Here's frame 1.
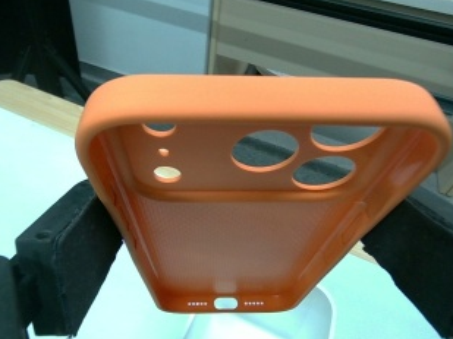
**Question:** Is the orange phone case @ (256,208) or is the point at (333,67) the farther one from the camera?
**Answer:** point at (333,67)

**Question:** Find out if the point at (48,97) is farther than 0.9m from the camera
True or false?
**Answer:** False

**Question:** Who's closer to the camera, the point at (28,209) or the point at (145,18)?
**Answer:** point at (28,209)

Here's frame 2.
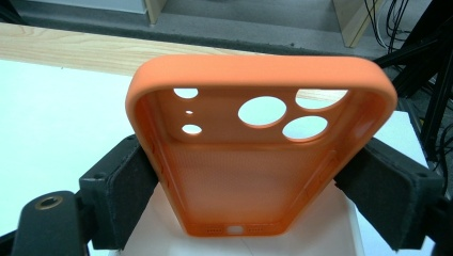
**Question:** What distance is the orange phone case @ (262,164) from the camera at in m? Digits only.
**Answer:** 0.093

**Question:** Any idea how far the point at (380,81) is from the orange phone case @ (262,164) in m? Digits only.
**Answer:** 0.051

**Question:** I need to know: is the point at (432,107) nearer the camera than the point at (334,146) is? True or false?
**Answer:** False

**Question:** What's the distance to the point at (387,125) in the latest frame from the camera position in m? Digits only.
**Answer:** 0.237

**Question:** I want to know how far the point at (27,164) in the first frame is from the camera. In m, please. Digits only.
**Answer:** 0.434

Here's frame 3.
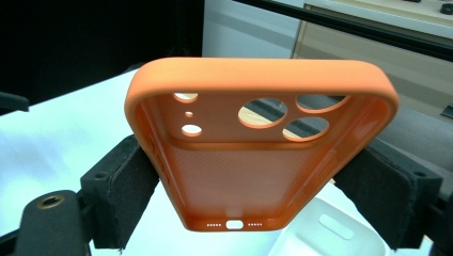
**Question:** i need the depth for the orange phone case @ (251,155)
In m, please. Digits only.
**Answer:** 0.087

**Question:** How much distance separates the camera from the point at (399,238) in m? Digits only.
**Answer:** 0.068

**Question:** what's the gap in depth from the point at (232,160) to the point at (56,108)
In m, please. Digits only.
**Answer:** 0.433

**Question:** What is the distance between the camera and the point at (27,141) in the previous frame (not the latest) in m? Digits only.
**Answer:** 0.217

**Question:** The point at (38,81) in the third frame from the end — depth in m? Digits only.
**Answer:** 1.528

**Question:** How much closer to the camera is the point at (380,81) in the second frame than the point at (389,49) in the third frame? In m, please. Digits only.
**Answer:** 1.087

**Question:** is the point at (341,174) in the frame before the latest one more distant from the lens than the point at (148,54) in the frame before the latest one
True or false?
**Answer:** False

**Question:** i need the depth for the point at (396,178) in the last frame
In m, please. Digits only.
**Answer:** 0.067

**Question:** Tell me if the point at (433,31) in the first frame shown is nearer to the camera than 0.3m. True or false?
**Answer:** False

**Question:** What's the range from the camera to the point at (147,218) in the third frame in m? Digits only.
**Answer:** 0.344

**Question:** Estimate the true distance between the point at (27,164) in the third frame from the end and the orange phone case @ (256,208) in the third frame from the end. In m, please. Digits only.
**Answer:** 0.451

